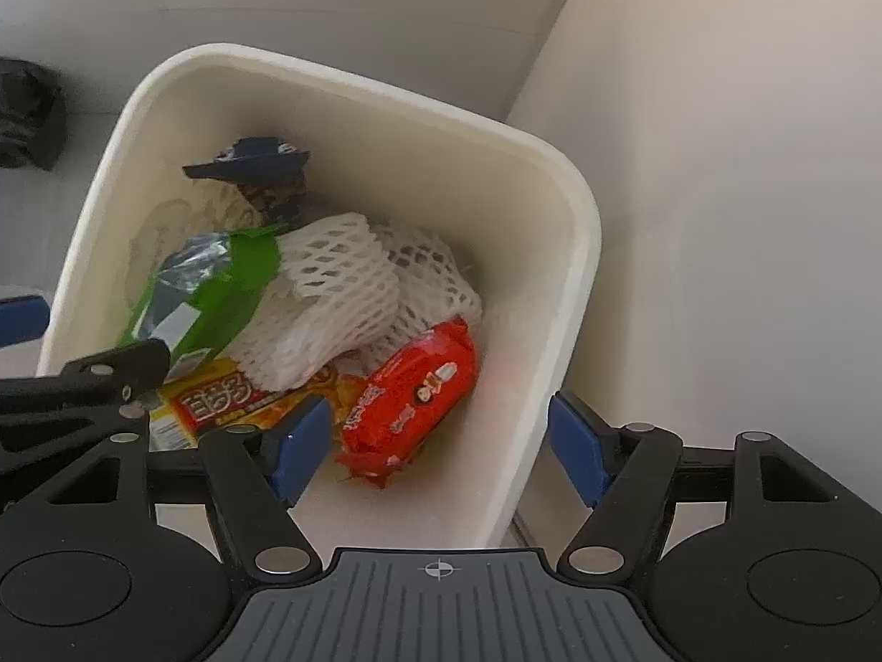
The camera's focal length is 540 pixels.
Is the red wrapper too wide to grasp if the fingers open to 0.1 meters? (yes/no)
no
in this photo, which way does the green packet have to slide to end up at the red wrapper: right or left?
right
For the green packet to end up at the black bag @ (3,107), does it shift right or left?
left
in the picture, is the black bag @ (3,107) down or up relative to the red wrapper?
up
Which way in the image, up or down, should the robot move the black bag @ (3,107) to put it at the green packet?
down
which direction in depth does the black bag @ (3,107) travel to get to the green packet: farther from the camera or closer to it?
closer
